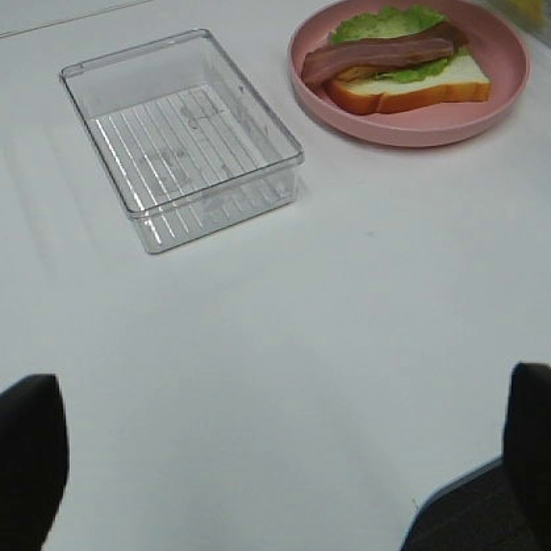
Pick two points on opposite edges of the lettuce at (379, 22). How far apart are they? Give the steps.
Physical span ~ 9.6 cm
Edges: (338, 27), (443, 16)
Span in the image = sqrt((443 - 338)**2 + (27 - 16)**2) = 106 px
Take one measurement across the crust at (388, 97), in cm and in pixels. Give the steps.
Physical span ~ 13.7 cm
Edges: (329, 96), (486, 99)
Span in the image = sqrt((486 - 329)**2 + (99 - 96)**2) = 157 px
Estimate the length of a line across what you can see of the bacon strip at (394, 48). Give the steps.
Physical span ~ 14.8 cm
Edges: (301, 71), (461, 32)
Span in the image = sqrt((461 - 301)**2 + (71 - 32)**2) = 165 px
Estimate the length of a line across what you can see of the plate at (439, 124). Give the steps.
Physical span ~ 20.6 cm
Edges: (289, 69), (529, 69)
Span in the image = 529 - 289 = 240 px
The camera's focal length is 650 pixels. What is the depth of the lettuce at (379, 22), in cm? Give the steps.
Depth = focal length * physical span / span in the image = 650 * 9.6 / 106 = 58.9 cm
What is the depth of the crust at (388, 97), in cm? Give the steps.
Depth = focal length * physical span / span in the image = 650 * 13.7 / 157 = 56.7 cm
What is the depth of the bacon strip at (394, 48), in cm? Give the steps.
Depth = focal length * physical span / span in the image = 650 * 14.8 / 165 = 58.3 cm
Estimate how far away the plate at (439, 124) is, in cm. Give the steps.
Depth = focal length * physical span / span in the image = 650 * 20.6 / 240 = 55.8 cm
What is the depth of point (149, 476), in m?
0.361
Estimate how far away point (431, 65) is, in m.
0.566
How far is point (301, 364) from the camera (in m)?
0.405
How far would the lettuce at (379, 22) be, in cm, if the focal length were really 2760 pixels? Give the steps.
Depth = focal length * physical span / span in the image = 2760 * 9.6 / 106 = 250.0 cm
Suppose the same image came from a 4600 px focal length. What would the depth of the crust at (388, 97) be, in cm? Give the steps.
Depth = focal length * physical span / span in the image = 4600 * 13.7 / 157 = 401.4 cm
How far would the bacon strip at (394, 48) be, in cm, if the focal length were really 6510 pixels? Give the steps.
Depth = focal length * physical span / span in the image = 6510 * 14.8 / 165 = 583.9 cm
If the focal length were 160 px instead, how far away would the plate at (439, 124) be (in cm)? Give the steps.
Depth = focal length * physical span / span in the image = 160 * 20.6 / 240 = 13.7 cm
